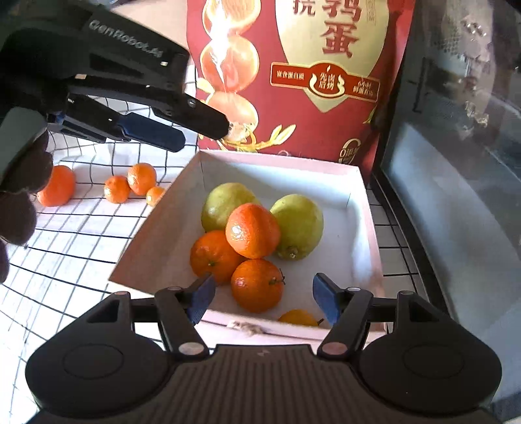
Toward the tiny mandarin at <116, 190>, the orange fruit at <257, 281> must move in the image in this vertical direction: up.
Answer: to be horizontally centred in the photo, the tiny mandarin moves right.
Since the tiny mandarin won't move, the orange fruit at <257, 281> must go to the left in the image to meet it.
